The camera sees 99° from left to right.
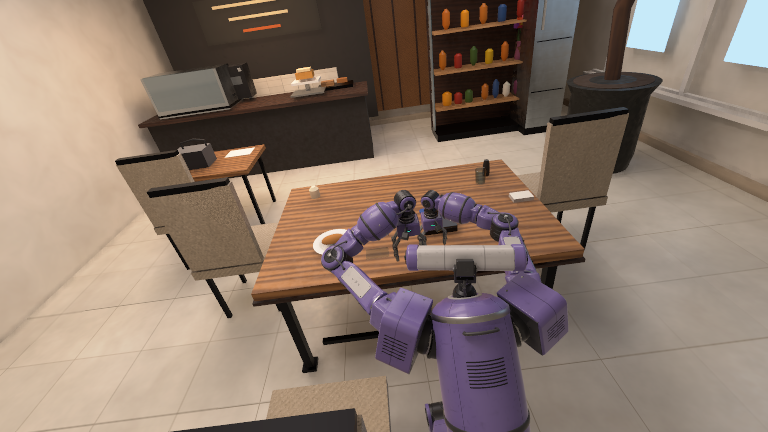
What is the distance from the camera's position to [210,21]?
15.291ft

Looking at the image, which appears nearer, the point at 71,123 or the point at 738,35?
the point at 738,35

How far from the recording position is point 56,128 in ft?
10.831

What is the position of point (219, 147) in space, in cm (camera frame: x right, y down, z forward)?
(-231.2, -96.3, 459.9)

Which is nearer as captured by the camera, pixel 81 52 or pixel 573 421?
pixel 573 421

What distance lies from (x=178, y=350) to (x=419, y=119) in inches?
201.16

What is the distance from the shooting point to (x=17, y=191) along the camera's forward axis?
2874 mm

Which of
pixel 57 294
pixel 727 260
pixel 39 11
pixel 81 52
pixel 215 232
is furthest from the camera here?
pixel 81 52

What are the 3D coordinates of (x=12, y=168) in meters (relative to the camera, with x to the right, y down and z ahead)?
(-3.248, -0.415, 2.861)

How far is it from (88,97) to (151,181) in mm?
2208

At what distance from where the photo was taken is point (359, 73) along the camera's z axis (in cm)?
516.1

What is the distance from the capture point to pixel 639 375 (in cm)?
178.6

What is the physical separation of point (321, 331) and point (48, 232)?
9.545 ft

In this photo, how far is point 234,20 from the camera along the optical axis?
183.90 inches

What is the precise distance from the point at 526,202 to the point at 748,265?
5.953ft

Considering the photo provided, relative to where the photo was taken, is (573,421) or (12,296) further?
(12,296)

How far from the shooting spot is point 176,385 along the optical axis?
2.093m

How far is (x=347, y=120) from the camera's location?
4501 millimetres

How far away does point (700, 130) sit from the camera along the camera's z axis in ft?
11.397

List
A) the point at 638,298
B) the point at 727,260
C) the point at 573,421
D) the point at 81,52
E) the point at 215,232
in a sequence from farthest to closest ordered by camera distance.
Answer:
the point at 81,52 → the point at 727,260 → the point at 638,298 → the point at 215,232 → the point at 573,421

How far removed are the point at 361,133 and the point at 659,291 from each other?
11.962 ft

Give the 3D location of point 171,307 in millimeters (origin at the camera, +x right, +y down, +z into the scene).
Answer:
(-1755, 756, 2702)

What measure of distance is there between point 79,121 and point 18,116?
2.016ft
